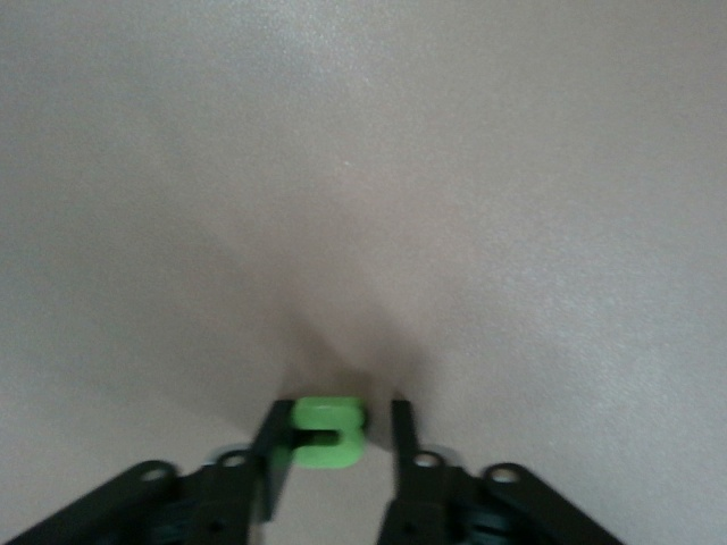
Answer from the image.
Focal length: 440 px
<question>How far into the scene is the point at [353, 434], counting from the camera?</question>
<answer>About 13.9 centimetres</answer>
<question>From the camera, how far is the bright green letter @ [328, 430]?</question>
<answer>About 14.4 centimetres</answer>
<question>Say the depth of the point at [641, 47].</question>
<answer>About 13.3 centimetres</answer>
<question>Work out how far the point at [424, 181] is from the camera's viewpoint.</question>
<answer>About 14.0 centimetres</answer>
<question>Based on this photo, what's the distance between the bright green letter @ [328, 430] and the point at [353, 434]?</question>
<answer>About 1.0 centimetres</answer>
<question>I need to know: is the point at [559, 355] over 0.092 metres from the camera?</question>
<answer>Yes</answer>
